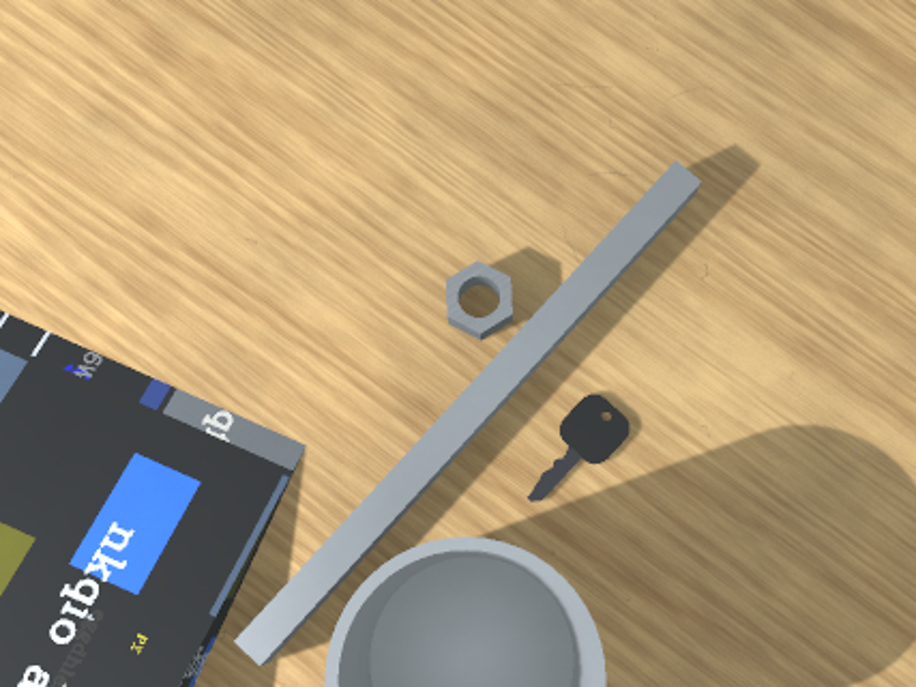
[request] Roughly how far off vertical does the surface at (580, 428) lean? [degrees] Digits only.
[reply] 90
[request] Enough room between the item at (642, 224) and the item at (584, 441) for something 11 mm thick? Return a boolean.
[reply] True
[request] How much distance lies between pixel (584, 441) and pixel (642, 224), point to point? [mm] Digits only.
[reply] 88
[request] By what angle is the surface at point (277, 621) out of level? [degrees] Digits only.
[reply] 1
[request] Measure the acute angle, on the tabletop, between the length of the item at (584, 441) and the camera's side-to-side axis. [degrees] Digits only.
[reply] 47
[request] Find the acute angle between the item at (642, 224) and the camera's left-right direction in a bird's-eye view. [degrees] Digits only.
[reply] 48
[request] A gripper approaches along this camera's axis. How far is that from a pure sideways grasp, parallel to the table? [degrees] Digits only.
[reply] 78
